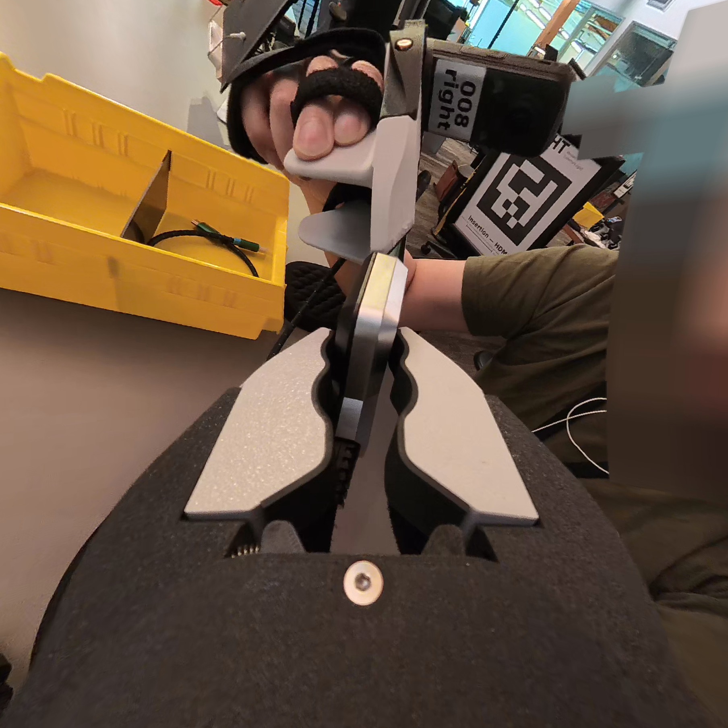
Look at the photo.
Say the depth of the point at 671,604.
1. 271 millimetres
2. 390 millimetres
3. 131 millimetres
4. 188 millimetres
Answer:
1. 271 millimetres
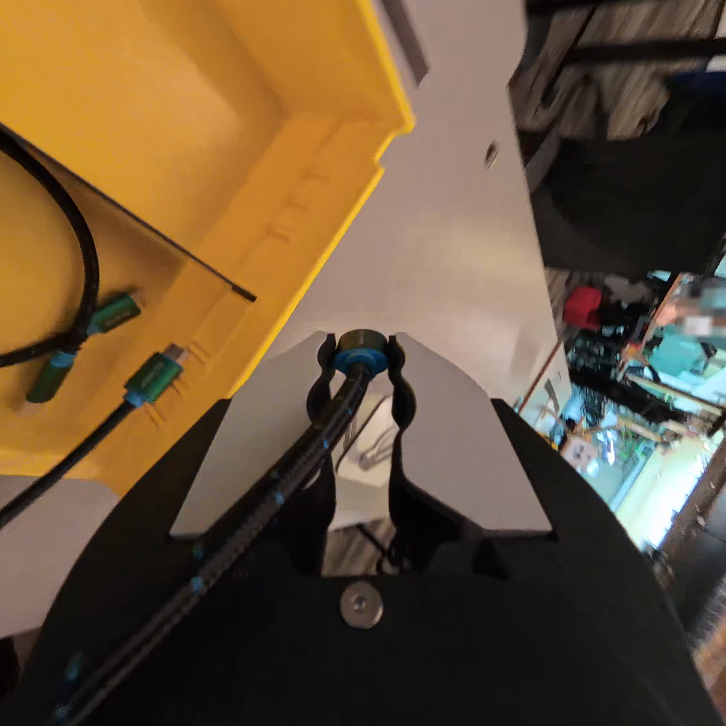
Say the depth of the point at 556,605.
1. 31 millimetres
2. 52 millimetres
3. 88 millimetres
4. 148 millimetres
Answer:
2. 52 millimetres
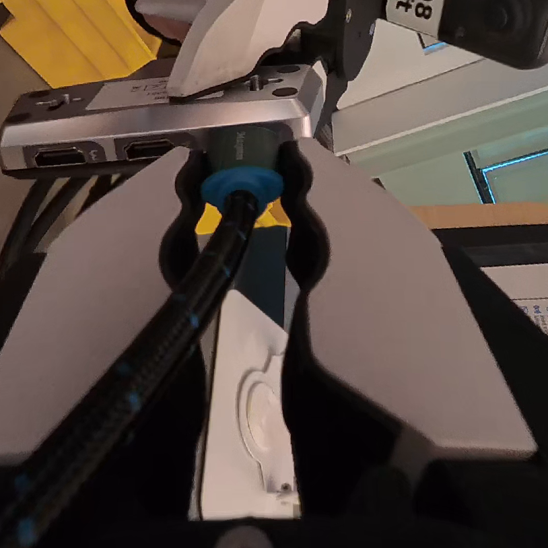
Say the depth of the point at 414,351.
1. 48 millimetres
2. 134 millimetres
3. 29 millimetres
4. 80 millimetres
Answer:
4. 80 millimetres
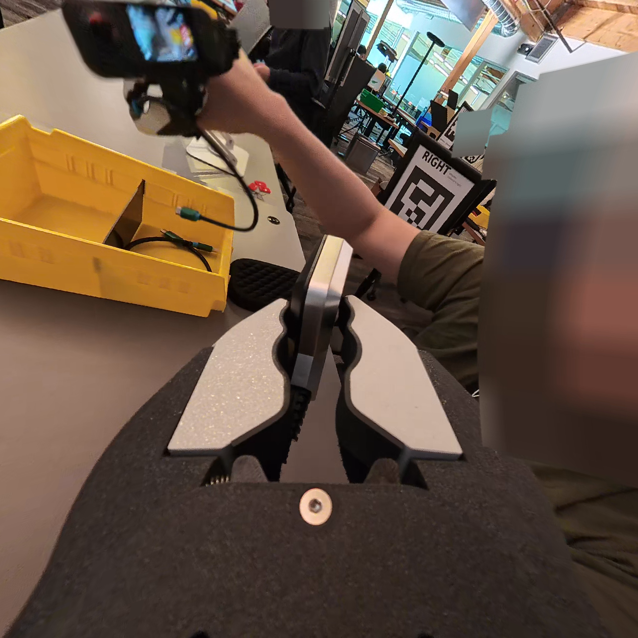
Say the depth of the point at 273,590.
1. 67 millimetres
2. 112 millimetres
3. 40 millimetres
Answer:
3. 40 millimetres
